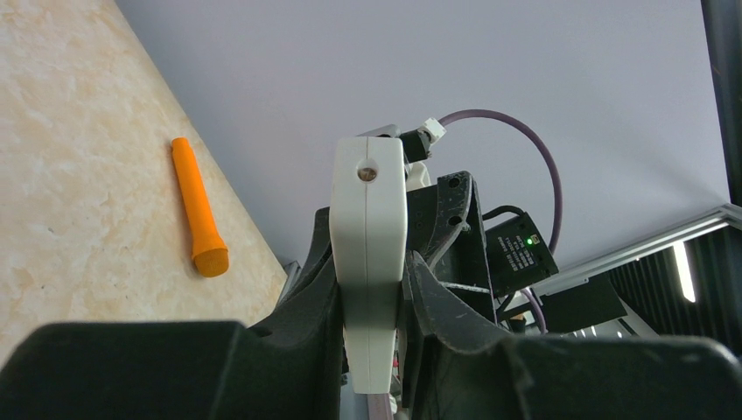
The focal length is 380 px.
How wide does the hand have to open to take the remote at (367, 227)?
Just about 1.9 centimetres.
